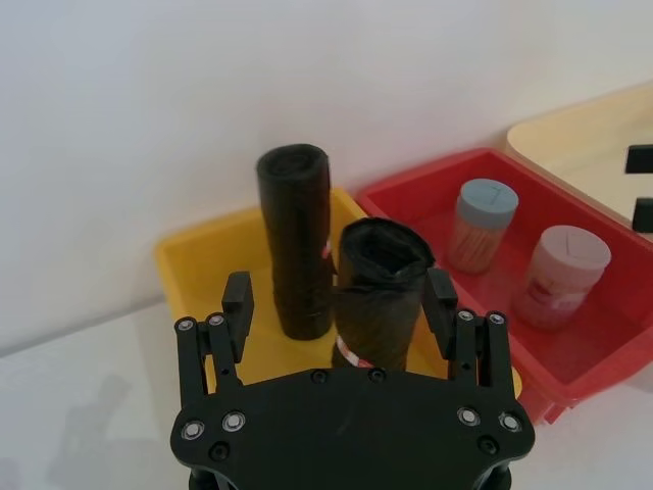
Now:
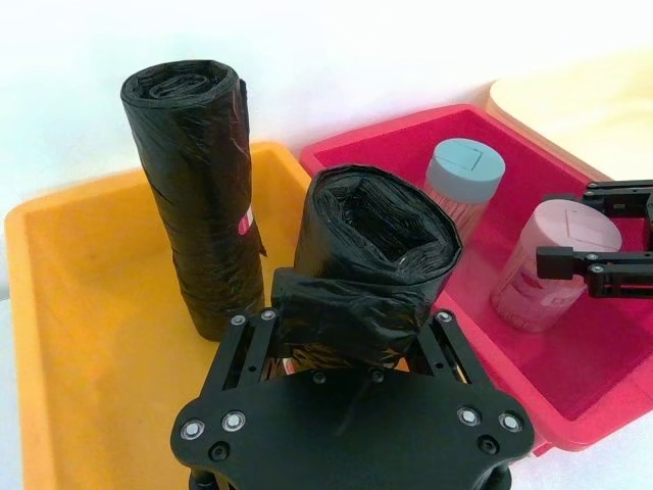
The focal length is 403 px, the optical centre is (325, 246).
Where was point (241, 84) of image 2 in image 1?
[327, 159]
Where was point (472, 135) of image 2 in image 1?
[492, 174]
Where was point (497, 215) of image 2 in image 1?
[517, 237]
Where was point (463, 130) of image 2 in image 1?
[485, 170]
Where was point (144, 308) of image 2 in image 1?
hidden
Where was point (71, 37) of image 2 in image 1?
[206, 131]
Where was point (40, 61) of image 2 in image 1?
[185, 148]
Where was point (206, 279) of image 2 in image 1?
[296, 293]
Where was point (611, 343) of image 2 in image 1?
[615, 340]
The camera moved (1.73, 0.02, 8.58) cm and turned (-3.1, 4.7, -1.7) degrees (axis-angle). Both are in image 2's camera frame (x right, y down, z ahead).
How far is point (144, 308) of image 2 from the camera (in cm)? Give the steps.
Same point in image 1: hidden, so can't triangulate
Depth by eye ≈ 27.3 cm
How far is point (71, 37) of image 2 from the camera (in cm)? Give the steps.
Same point in image 1: (206, 131)
Lens distortion: small
Without the rotation = (206, 131) rotated by (3.1, -4.7, 1.7) degrees = (171, 99)
Disparity in x = 171 - 71 = 100 px
Pixels from centre = 171 - 325 = -154 px
Depth = (focal length * move right - pixels from centre * move ahead) / disparity = (403 * 1.73 - (-154) * 8.58) / 100 = (697.19 - (-1321.32)) / 100 = 2018.51 / 100 = 20.2 cm
